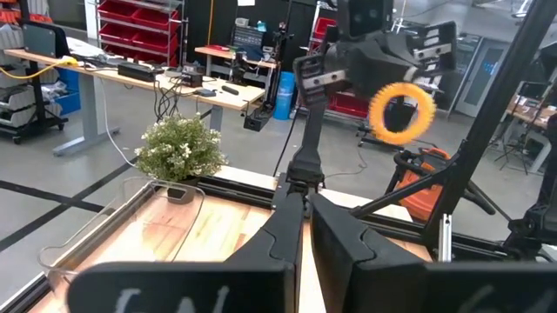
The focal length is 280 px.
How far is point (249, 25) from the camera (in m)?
4.406
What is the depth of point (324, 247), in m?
0.084
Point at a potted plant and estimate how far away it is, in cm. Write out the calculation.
Pixel: (180, 156)
Endpoints: (137, 156), (218, 146)
Size in pixels = sqrt((218 - 137)^2 + (156 - 146)^2) = 82 px
Actual size: about 18.0 cm
Depth = focal length * actual size / size in pixels = 280 * 18.0 / 82 = 61.5 cm
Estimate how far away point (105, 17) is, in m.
4.329
